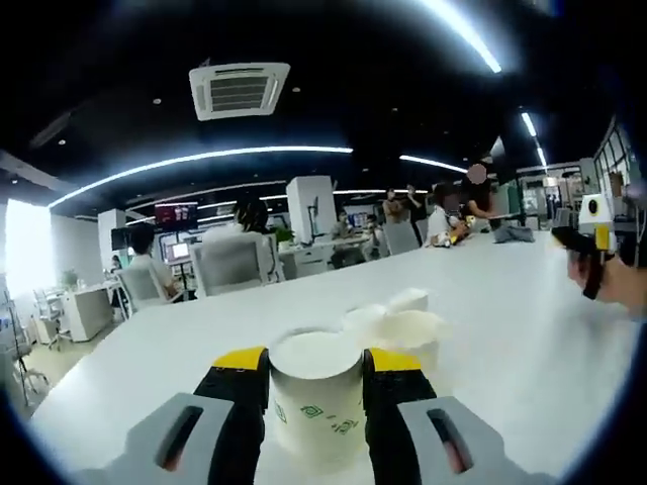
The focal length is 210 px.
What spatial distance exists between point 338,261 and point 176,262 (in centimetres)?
265.2

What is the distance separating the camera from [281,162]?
14.474ft

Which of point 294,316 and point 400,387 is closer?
point 400,387

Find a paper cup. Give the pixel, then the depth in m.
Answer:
[315, 400], 0.087 m

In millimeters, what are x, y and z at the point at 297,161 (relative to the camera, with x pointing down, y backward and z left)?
(-2071, -4484, 514)

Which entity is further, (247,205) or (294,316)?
(247,205)

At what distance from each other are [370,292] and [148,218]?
6702 mm

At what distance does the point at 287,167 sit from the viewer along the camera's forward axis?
4813 mm

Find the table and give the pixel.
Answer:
[504,333]

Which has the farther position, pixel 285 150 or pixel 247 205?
pixel 285 150

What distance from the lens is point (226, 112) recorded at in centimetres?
190.4

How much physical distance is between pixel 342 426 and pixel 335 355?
1.79 inches

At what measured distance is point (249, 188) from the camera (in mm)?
5610

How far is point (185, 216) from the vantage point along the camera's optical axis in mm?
2300

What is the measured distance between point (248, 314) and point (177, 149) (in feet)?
12.051

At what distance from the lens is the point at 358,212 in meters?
5.612

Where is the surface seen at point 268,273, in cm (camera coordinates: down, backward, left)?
(12.8, -134.8, 33.6)

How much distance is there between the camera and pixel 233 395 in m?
0.065

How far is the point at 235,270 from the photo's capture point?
117.7 cm
